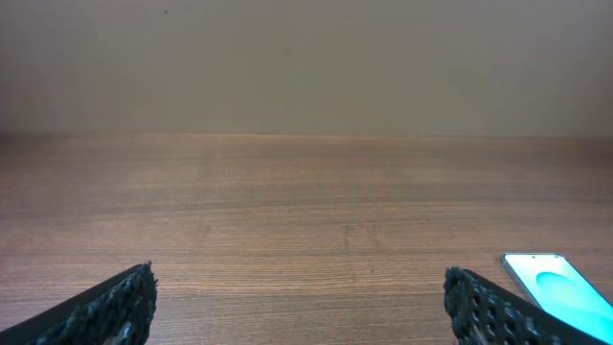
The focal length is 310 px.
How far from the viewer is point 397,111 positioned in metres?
0.621

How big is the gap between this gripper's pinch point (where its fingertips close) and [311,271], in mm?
237

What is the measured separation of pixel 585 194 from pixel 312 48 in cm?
49.7

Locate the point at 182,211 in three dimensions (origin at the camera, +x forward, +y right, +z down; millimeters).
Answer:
(400, -161, 49)

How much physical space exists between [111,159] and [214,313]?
0.370 meters

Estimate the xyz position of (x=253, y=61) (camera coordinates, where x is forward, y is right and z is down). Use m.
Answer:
(0.557, -0.097, -0.201)

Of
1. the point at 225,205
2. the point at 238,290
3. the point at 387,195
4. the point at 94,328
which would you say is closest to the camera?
the point at 94,328

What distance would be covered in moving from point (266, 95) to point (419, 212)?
0.348 m

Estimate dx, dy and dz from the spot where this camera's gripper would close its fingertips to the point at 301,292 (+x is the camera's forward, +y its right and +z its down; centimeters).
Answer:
(20.4, -0.5, 8.1)

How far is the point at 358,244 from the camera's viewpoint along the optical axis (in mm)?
359

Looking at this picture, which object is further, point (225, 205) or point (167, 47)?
point (167, 47)

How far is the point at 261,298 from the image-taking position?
0.955 feet

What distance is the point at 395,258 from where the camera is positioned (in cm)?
34.3

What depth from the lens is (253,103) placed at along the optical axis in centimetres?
59.7

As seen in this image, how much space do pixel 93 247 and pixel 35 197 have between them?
158mm

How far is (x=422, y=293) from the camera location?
30.2 centimetres

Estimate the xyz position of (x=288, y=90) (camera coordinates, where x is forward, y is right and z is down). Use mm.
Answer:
(588, -35, -157)

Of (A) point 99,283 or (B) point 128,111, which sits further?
(B) point 128,111

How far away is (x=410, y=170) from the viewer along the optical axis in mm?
520

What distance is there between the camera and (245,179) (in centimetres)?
47.4

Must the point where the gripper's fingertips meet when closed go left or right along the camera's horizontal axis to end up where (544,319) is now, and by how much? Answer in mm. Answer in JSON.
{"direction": "right", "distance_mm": 51}

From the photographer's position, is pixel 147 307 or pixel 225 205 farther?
pixel 225 205

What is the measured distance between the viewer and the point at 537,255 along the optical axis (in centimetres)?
34.3

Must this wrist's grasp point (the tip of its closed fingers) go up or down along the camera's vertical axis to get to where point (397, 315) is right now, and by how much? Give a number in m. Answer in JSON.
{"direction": "down", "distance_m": 0.095}

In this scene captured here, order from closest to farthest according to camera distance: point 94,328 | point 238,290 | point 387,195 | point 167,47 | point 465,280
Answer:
point 94,328
point 465,280
point 238,290
point 387,195
point 167,47

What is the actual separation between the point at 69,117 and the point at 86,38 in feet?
0.526

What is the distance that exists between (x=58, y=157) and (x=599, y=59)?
0.995 m
